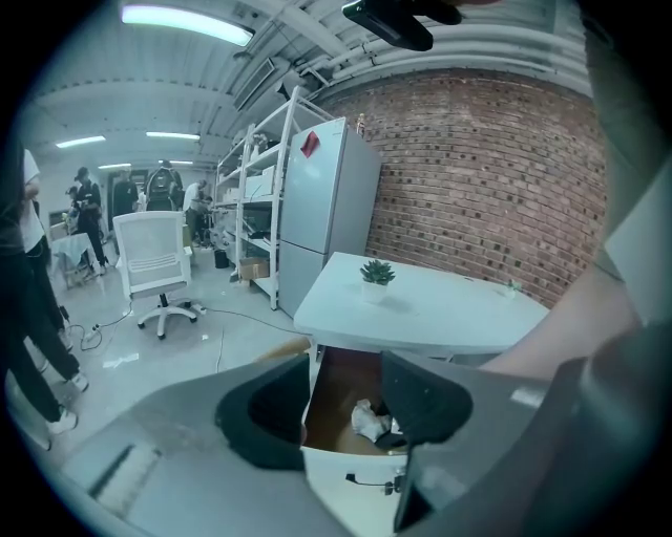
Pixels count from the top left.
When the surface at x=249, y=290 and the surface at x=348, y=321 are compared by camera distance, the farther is the surface at x=249, y=290.
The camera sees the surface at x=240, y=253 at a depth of 1648 millimetres.
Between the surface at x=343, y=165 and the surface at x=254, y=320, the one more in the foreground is the surface at x=343, y=165.
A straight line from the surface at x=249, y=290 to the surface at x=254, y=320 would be 549 millimetres long.
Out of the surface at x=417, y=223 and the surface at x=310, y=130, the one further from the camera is the surface at x=417, y=223.
